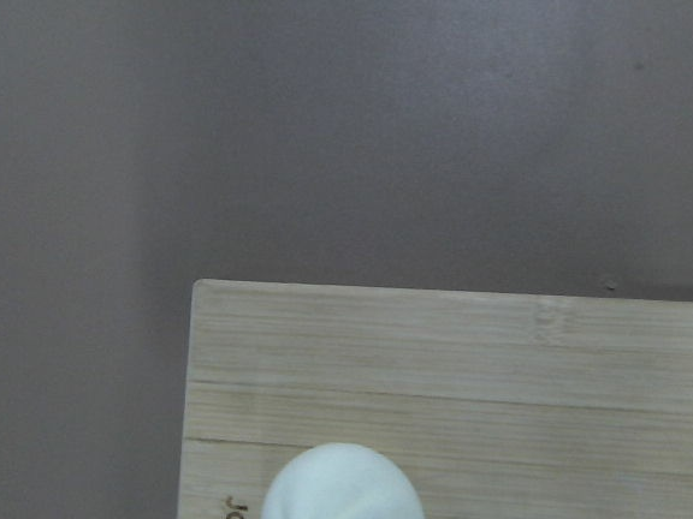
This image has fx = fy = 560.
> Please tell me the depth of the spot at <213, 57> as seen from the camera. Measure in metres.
0.255 m
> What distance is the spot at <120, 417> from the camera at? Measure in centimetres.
24.9 cm
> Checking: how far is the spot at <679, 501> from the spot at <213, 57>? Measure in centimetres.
26.6 cm
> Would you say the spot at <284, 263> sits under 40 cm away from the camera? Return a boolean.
true
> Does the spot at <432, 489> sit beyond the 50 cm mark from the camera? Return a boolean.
false
